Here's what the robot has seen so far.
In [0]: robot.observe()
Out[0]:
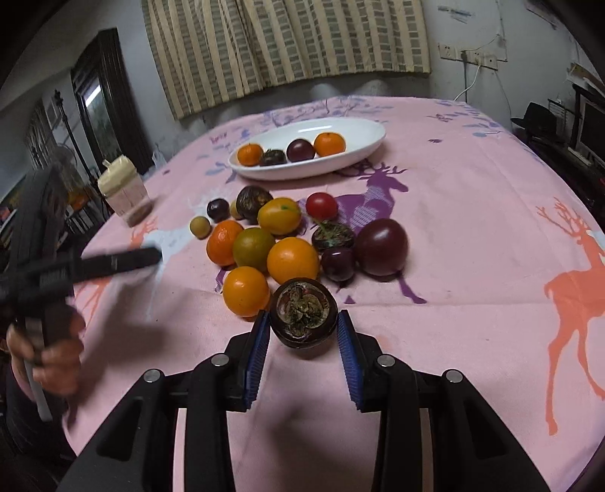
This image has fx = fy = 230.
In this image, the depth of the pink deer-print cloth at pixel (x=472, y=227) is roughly 178 mm.
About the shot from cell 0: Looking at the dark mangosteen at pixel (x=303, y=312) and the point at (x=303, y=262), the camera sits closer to the dark mangosteen at pixel (x=303, y=312).
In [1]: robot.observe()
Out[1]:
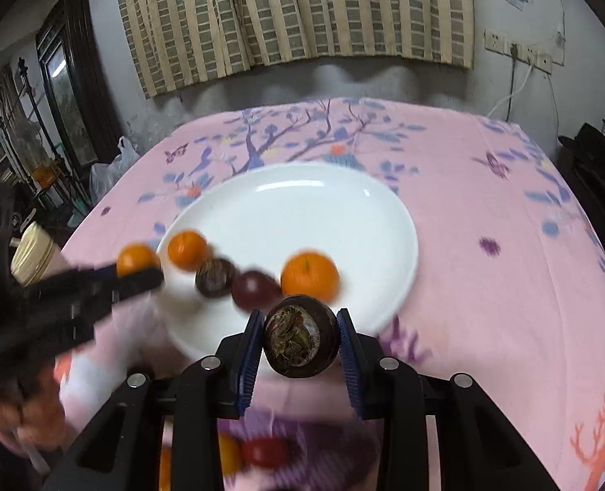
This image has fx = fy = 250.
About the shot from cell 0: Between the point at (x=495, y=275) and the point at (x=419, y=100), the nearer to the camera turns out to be the point at (x=495, y=275).
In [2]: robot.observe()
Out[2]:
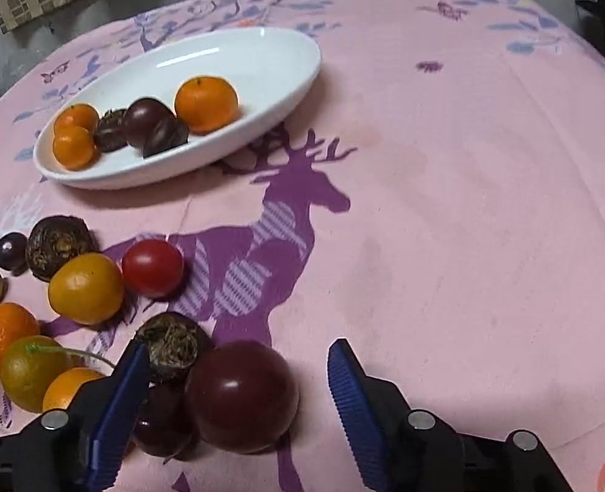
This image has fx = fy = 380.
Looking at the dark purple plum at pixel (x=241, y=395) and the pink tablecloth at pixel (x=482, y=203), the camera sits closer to the dark purple plum.
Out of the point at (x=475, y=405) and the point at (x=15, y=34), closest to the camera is the point at (x=475, y=405).
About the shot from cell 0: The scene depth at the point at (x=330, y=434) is 98 mm.
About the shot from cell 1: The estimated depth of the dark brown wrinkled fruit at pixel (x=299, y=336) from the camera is 105 mm.
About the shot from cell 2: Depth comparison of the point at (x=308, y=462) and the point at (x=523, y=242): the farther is the point at (x=523, y=242).
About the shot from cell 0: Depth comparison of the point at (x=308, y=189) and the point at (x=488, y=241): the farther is the point at (x=308, y=189).
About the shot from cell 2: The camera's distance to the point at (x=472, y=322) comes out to 149 mm.
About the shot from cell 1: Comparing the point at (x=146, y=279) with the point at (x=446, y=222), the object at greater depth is the point at (x=446, y=222).
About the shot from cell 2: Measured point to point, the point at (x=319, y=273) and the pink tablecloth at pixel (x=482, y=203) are 99 mm apart.
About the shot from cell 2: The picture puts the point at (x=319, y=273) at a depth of 178 mm.
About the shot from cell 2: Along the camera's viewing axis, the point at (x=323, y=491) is 115 mm out.
